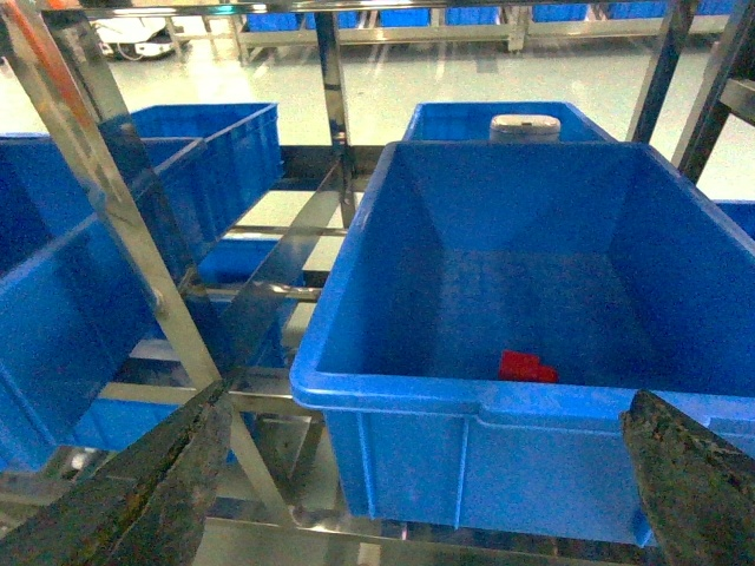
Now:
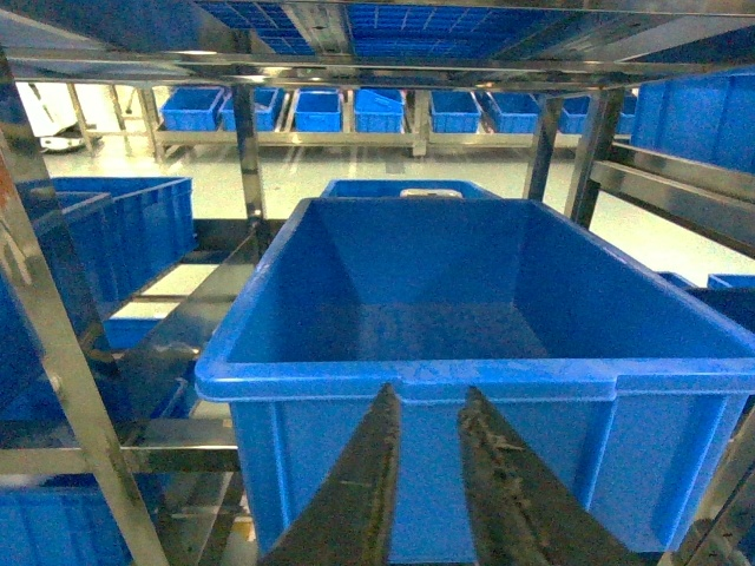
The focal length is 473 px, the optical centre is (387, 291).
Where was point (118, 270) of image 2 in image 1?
[214, 210]
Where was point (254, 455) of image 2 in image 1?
[342, 444]
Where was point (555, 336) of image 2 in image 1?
[649, 304]
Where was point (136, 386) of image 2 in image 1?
[237, 335]
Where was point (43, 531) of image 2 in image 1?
hidden
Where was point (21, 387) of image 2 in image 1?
[144, 328]
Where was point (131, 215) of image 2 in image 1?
[223, 153]
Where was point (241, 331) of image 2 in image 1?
[330, 330]
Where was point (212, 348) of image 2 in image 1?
[306, 348]
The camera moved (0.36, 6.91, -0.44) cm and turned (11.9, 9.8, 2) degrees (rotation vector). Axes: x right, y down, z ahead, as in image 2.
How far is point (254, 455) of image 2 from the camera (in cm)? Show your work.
Same point in image 1: (342, 444)
Lens distortion: small
Without the rotation = (342, 444) rotated by (-11.9, -9.8, -2) degrees = (257, 573)
Disparity in y = 573 - 455 = 118 px
Pixels from centre = 573 - 291 = 282 px
Depth = (focal length · move down - pixels from centre · move ahead) / disparity = (473 · 6.91 - 282 · (-0.44)) / 118 = (3268.43 - (-124.08)) / 118 = 3392.51 / 118 = 28.8 cm
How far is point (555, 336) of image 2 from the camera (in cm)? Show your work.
Same point in image 1: (649, 304)
Lens distortion: small
Without the rotation = (649, 304) rotated by (-11.9, -9.8, -2) degrees = (558, 392)
Disparity in y = 392 - 336 = 56 px
Pixels from centre = 392 - 291 = 101 px
Depth = (focal length · move down - pixels from centre · move ahead) / disparity = (473 · 6.91 - 101 · (-0.44)) / 56 = (3268.43 - (-44.44)) / 56 = 3312.87 / 56 = 59.2 cm
